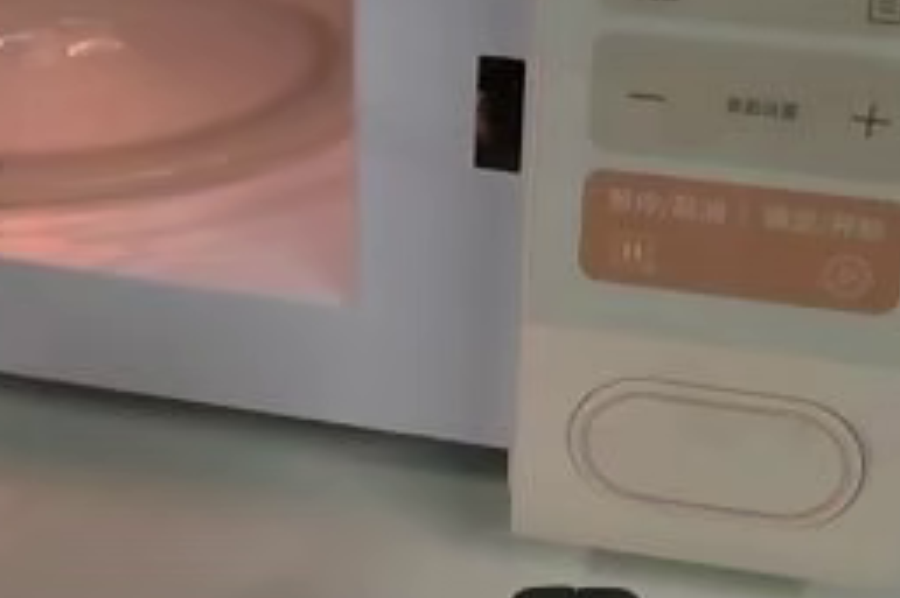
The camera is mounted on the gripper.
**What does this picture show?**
It shows a close-up of the lower part of a white microwave, with its lit interior on the left and a control panel with an orange-brown button strip and a pill-shaped button on the right.

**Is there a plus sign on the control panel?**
Yes, there is.

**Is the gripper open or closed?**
The gripper looks closed, with its dark tips together at the bottom edge, though only a little of it is in view.

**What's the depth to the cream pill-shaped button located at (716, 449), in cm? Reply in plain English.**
The cream pill-shaped button located at (716, 449) sits about 26.8 centimeters away.

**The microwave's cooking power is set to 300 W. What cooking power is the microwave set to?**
300 W

